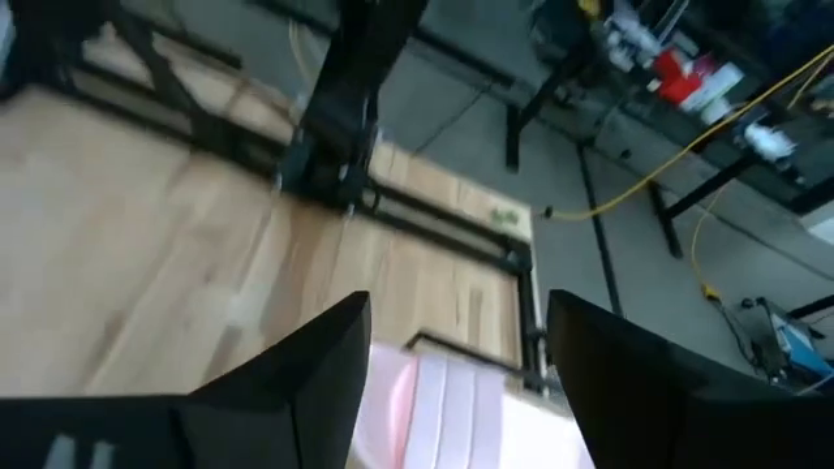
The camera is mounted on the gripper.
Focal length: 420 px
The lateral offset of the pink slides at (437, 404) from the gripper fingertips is 0.002 metres to the left.
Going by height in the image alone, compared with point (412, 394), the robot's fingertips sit higher.
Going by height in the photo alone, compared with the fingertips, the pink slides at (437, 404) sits lower.
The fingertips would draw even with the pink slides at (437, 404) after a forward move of 0.176 metres.
